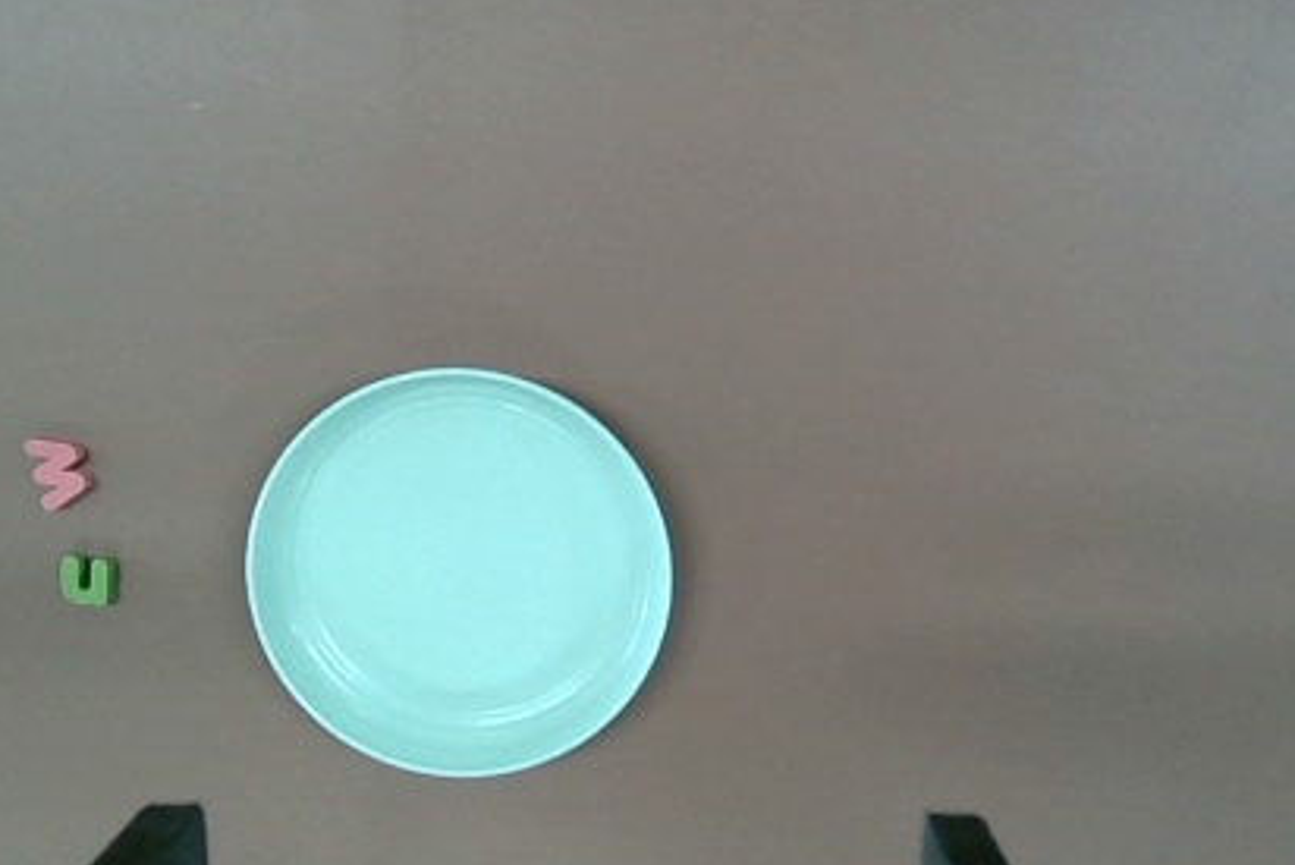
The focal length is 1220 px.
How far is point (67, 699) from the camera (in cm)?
60.8
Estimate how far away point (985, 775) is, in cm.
60.4
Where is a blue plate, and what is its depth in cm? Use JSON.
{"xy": [463, 567], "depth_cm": 58.7}
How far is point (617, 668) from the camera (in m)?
0.584
